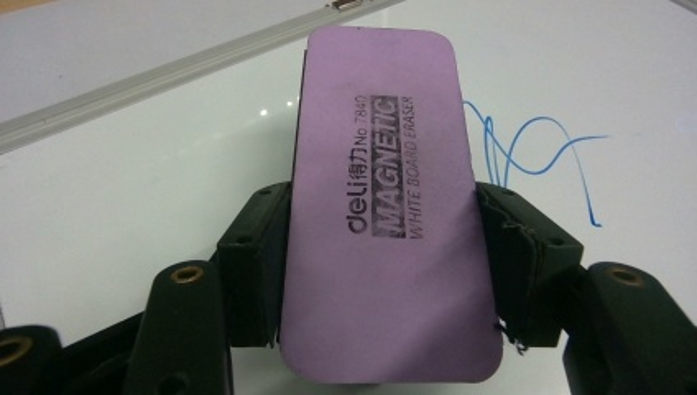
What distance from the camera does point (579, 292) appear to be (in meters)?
0.07

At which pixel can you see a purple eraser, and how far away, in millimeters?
(382, 204), 91 millimeters

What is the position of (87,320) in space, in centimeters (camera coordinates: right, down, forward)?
(-9.2, 4.3, 12.5)

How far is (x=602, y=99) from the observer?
7.85 inches

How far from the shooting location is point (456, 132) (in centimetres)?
10.1

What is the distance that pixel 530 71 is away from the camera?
20.7 cm

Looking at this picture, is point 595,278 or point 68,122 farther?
point 68,122

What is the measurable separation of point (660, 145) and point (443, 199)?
0.552 ft

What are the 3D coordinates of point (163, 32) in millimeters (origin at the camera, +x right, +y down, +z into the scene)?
(-112, -100, 214)

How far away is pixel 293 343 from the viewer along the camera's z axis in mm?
77

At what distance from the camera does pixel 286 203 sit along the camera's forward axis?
0.09 meters

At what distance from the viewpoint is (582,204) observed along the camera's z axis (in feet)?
0.53

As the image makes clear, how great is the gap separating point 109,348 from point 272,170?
107mm

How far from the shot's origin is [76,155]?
0.16 m

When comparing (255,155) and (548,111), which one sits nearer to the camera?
(255,155)

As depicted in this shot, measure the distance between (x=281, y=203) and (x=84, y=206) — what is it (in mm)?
110

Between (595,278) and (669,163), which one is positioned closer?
(595,278)

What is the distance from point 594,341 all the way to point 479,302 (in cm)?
2.5
